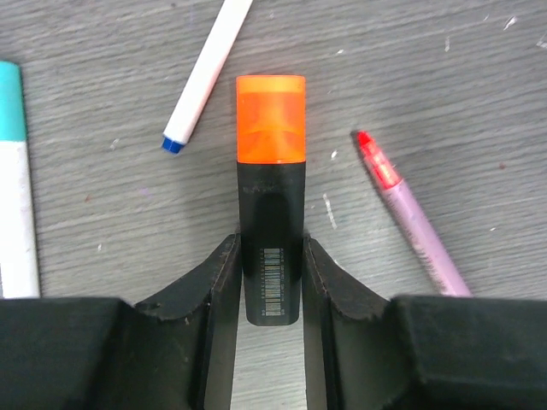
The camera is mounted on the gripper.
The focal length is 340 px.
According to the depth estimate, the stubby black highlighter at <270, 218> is 12.8 centimetres from the camera.
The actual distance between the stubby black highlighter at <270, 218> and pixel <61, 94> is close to 10.1 centimetres.
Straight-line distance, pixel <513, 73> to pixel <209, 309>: 15.2 centimetres.
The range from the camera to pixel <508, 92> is 13.9 centimetres.
